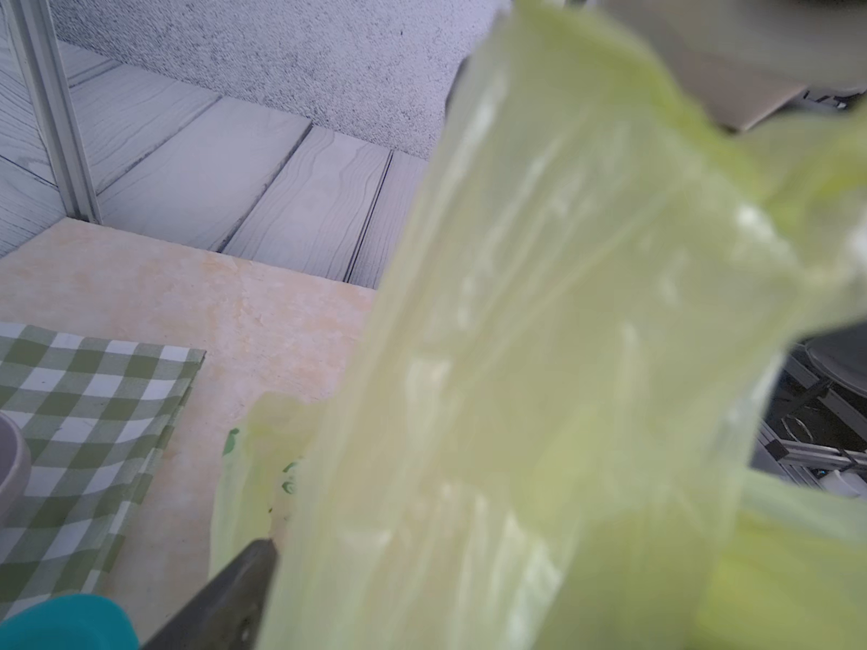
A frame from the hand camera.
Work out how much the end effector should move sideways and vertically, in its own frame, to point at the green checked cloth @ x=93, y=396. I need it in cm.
31 cm left, 11 cm down
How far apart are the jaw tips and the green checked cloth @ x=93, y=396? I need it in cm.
40 cm
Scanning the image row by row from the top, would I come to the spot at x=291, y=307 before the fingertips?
yes
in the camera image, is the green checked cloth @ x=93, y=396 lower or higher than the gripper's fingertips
higher
